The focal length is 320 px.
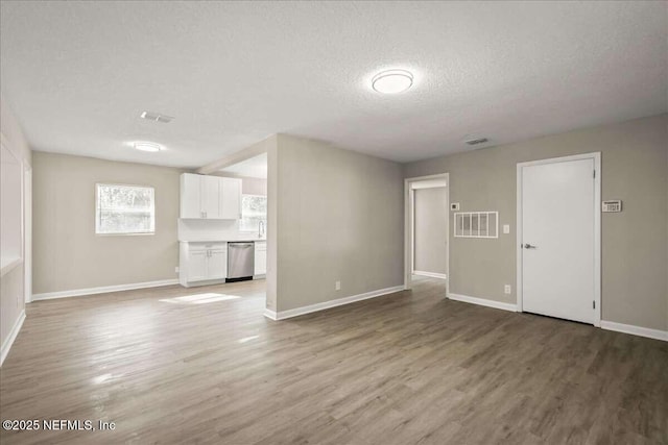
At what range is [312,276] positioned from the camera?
4.59 metres

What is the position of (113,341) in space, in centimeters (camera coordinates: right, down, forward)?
(-235, 127, 337)

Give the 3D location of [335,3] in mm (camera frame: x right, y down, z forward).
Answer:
(9, -1210, 1745)

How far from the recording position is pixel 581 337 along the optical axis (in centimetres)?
351

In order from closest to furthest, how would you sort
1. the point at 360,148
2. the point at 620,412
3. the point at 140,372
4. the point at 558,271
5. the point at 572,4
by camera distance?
the point at 572,4, the point at 620,412, the point at 140,372, the point at 558,271, the point at 360,148

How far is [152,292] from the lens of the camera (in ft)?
19.1

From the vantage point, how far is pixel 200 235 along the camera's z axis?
6918mm

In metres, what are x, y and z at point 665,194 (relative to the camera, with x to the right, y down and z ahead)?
(3.58, -0.30, 3.41)

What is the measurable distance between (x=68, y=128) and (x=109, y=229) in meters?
2.55

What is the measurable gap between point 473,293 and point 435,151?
237 cm

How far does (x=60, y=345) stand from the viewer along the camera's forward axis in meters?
3.25

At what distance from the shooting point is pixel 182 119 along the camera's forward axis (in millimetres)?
3623

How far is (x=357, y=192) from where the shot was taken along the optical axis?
17.4 ft

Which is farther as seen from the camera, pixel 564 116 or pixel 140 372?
pixel 564 116

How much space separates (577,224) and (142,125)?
5.55m

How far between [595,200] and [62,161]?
806cm

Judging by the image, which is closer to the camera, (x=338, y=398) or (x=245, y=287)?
(x=338, y=398)

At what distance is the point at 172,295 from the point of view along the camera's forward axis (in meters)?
5.56

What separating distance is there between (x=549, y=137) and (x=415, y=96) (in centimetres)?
247

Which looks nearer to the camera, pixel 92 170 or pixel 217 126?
pixel 217 126

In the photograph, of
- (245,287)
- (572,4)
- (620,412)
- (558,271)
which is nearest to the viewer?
(572,4)

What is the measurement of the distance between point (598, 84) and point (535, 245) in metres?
2.30

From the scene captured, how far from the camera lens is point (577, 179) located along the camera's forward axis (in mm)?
4016
